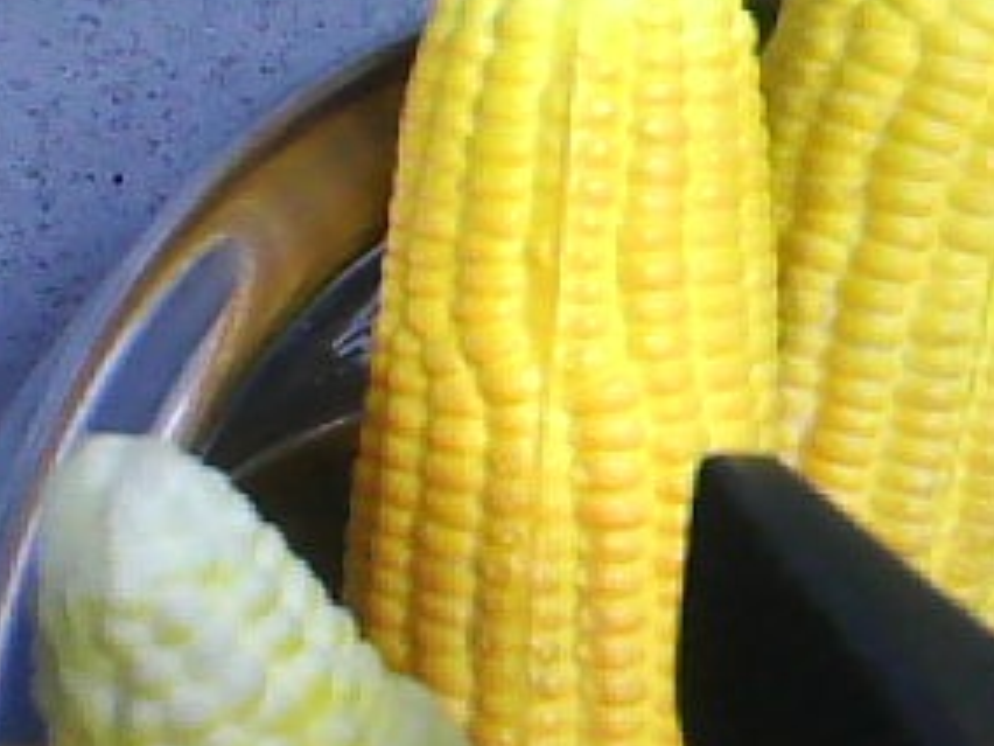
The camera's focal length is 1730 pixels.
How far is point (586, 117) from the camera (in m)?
0.188
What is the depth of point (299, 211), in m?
0.203
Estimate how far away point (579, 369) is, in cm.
18.8
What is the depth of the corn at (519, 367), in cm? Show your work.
Real span ≈ 4.6 cm
Endpoints: (372, 362), (774, 376)
Span in the image = √((774 − 372)² + (376 − 362)²) = 402 px
Distance = focal length × real span ÷ span in the image = 1730 × 4.6 ÷ 402 = 19.8 cm
